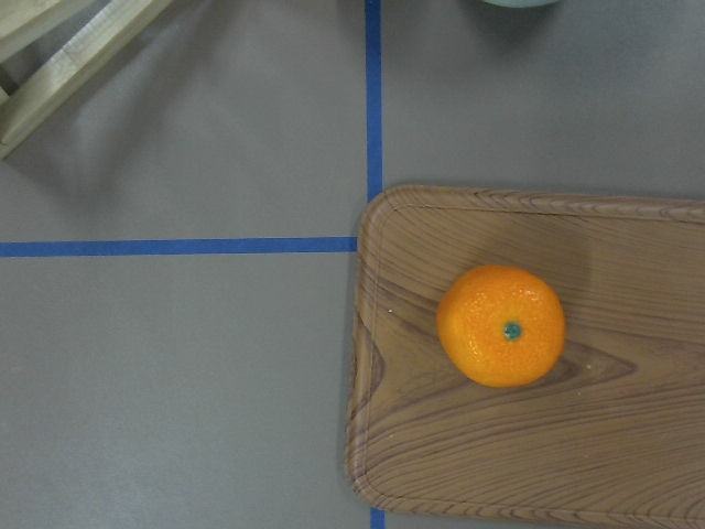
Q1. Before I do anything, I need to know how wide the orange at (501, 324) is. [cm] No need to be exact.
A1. 7 centimetres

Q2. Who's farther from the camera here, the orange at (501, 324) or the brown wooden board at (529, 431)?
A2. the brown wooden board

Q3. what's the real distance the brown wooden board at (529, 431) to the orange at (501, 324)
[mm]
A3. 95 millimetres

